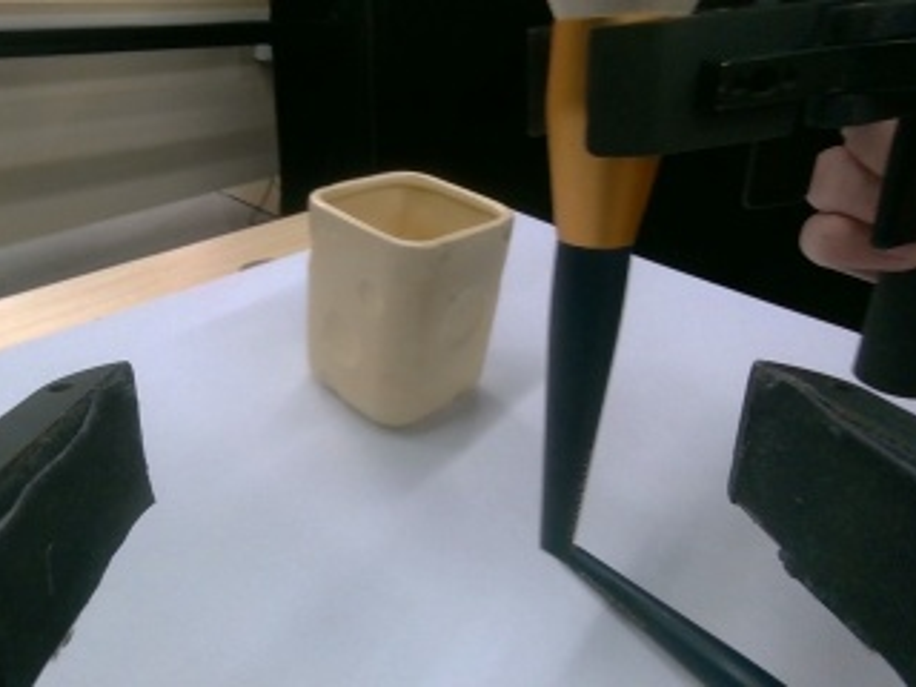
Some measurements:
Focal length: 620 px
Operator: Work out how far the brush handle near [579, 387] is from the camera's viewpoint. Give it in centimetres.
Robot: 16
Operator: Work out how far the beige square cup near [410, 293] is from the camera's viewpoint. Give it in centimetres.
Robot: 28
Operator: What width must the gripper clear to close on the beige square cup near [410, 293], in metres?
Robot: 0.10
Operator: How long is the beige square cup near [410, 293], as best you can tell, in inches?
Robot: 5
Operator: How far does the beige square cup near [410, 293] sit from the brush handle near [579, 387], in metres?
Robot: 0.13
